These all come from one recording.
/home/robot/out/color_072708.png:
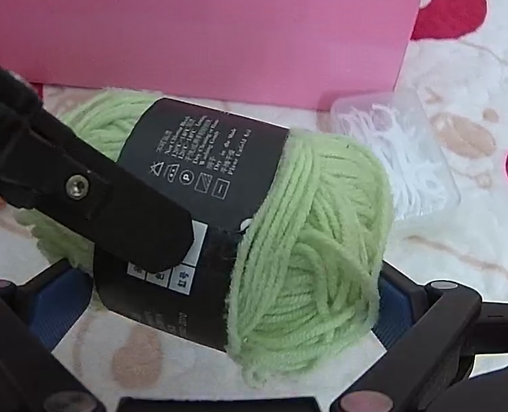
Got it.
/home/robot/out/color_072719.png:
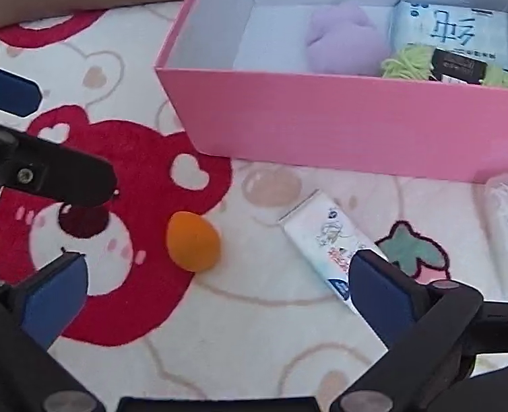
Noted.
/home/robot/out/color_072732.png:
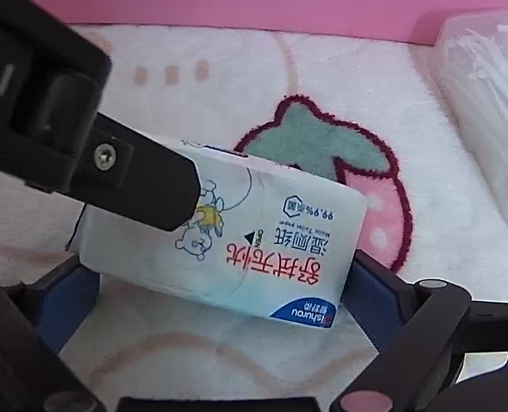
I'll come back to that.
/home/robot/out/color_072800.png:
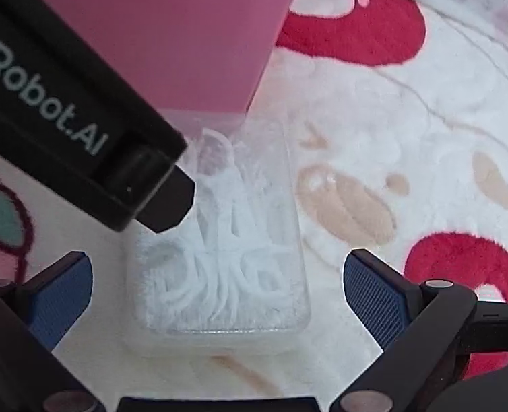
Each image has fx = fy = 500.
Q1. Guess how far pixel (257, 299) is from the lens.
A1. The camera is 6 in from pixel (257, 299).

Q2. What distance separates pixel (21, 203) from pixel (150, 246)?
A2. Somewhere around 2 in.

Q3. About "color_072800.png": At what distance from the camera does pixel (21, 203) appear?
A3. It's roughly 7 in from the lens.

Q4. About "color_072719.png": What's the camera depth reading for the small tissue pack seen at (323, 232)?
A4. Its depth is about 14 in.

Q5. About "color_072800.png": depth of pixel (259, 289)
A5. Roughly 6 in.

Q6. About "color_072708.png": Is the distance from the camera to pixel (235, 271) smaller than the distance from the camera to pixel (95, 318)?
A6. yes

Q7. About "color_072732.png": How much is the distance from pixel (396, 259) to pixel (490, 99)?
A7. approx 3 in

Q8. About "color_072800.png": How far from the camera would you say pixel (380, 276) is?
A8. Looks like 5 in.

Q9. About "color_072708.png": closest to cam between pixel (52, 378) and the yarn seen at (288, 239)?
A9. It's pixel (52, 378).

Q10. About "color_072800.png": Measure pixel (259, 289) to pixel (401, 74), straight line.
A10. That's roughly 7 in.

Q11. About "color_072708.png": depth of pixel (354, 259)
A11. About 5 in from the camera.

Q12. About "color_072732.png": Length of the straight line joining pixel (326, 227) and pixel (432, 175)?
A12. ~3 in

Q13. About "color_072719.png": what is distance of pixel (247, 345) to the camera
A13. It's 14 in away.

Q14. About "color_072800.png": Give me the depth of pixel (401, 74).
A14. 11 in.

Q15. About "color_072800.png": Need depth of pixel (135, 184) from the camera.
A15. Depth: 3 in.

